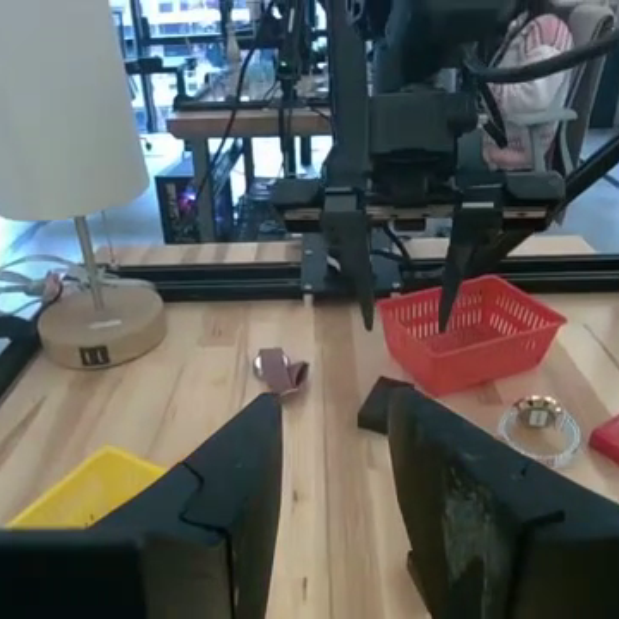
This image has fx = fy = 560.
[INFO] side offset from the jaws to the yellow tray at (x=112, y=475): left by 14.0 cm
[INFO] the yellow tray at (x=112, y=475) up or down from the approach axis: down
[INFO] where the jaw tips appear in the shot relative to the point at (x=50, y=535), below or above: above
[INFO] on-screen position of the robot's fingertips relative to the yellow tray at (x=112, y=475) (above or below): above
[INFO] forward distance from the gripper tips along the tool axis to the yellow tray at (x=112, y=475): 24.1 cm
